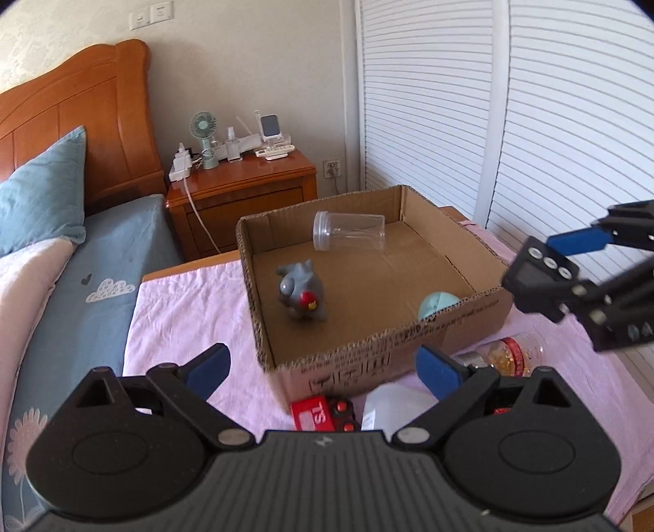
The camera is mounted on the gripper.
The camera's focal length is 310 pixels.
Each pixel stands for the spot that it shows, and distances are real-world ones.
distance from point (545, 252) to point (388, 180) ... 1.064m
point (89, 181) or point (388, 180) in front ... Point (89, 181)
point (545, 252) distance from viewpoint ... 0.180m
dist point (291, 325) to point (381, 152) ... 1.037m
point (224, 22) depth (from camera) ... 0.822m
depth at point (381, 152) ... 1.153m
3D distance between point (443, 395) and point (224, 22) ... 1.310m
